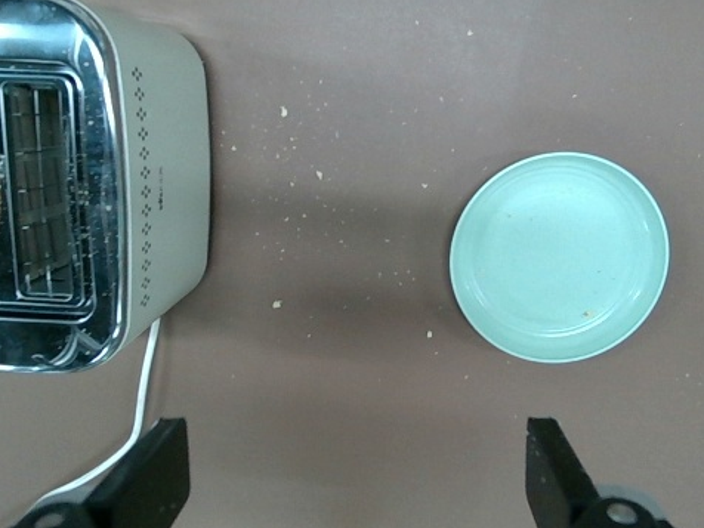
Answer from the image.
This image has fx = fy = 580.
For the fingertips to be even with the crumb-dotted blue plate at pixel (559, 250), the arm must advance 37 centimeters.
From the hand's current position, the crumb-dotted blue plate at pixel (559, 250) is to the right.
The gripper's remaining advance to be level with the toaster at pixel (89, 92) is 19 centimeters.
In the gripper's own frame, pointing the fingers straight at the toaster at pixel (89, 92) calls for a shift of 18 centimeters left and 12 centimeters up.
